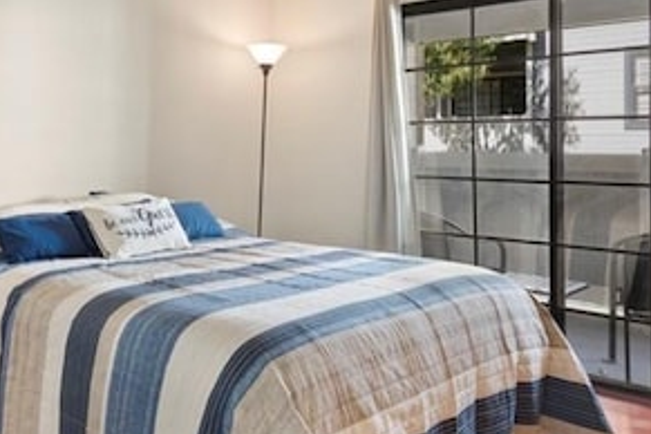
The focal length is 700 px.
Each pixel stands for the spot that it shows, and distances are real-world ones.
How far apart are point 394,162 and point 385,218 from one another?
32 cm

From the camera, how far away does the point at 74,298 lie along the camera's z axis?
7.03 ft

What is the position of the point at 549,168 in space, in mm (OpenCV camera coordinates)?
(1103, -259, 3766)

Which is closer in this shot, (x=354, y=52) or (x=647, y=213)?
(x=647, y=213)

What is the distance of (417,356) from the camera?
2.15 meters

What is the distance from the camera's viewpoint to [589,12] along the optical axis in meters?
3.59

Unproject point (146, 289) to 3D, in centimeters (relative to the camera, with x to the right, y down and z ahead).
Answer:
(-58, 23, 220)

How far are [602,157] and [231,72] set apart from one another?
7.00 feet

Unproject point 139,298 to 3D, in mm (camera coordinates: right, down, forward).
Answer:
(-568, 247, 2085)

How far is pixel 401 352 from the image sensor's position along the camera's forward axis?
2.10m

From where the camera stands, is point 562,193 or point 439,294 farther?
point 562,193

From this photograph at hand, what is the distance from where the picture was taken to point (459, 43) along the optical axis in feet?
13.2

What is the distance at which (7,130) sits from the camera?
122 inches

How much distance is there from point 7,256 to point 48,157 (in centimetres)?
88

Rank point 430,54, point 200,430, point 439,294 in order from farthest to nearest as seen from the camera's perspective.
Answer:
point 430,54
point 439,294
point 200,430

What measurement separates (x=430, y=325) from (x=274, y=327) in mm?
588

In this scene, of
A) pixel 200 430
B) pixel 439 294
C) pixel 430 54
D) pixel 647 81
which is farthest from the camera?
pixel 430 54

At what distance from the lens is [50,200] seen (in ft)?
10.6

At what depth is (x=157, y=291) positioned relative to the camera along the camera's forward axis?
2172mm

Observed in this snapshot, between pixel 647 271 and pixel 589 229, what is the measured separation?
31 cm

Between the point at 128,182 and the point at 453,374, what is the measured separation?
217 centimetres

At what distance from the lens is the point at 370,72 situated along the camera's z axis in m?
4.19
